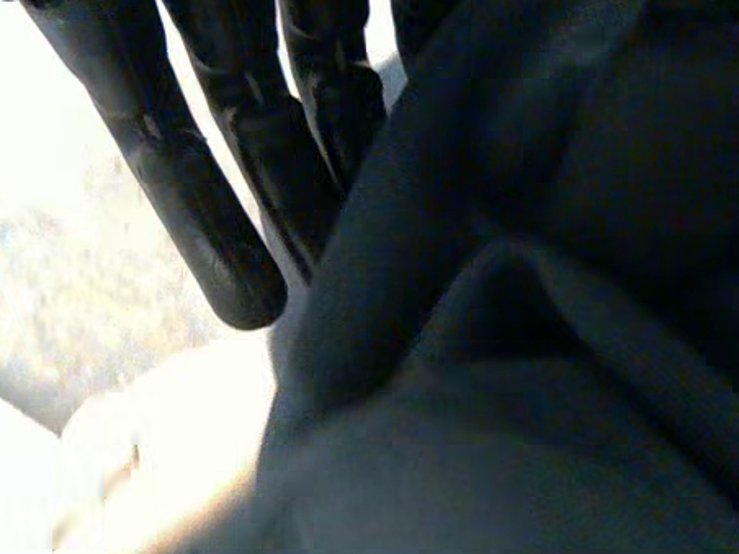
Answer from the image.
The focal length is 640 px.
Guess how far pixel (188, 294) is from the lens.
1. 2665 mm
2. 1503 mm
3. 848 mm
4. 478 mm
4. 478 mm
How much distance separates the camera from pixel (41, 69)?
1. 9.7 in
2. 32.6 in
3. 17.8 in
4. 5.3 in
3. 17.8 in
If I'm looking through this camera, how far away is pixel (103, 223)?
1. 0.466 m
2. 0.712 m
1. 0.466 m
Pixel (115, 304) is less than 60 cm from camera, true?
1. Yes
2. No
1. Yes
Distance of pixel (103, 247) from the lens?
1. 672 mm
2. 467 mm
2. 467 mm
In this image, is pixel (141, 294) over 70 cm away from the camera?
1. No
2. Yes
1. No
